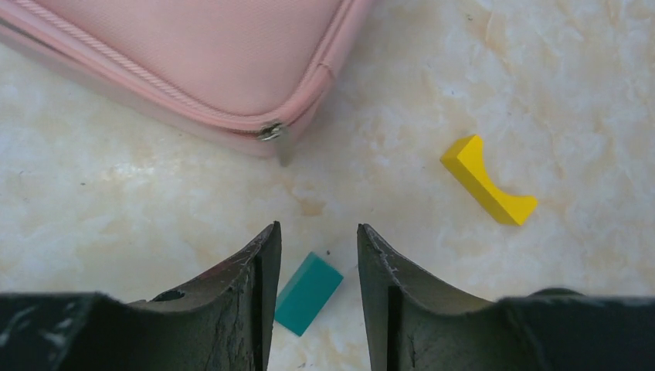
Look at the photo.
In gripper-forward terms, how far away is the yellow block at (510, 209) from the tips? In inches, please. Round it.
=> 3 inches
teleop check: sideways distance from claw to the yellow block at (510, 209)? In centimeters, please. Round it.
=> 14 centimeters right
